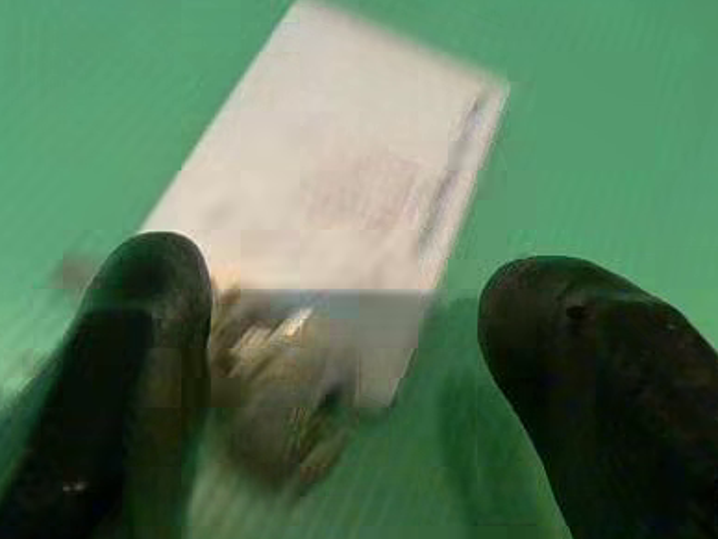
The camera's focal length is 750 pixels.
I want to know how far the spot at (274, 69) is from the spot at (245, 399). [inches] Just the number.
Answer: 2.7
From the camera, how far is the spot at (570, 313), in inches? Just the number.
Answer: 3.3
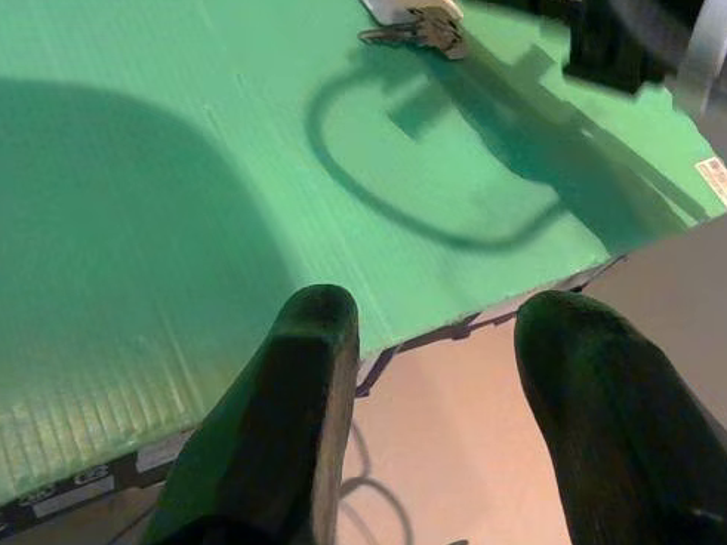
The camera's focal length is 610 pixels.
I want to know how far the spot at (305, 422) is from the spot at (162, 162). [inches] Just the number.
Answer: 5.1
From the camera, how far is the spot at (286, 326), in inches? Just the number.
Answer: 3.3
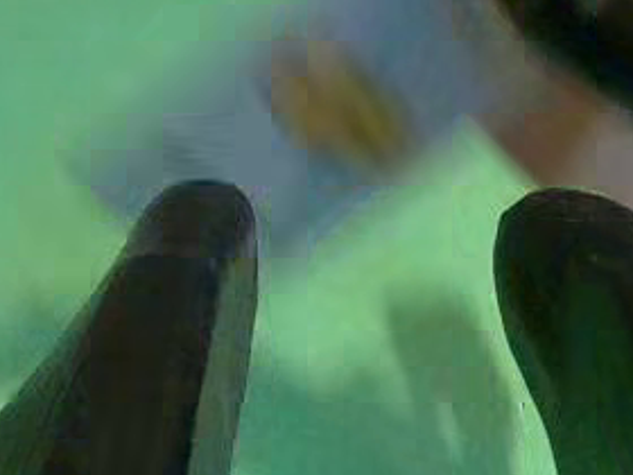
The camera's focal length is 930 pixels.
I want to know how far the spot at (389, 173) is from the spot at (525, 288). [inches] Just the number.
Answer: 3.4
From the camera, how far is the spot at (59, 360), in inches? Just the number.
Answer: 2.7
